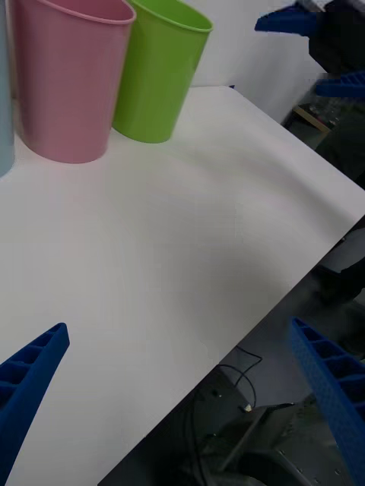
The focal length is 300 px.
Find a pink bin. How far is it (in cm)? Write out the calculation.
Position in the image: (68, 70)
Edges: (17, 81), (119, 81)
Size in pixels = 119 - 17 = 102 px
Actual size: about 14.5 cm
Depth = focal length * actual size / size in pixels = 300 * 14.5 / 102 = 42.6 cm
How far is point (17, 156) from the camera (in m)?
0.490
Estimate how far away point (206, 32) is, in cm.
50.0
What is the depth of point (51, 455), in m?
0.266
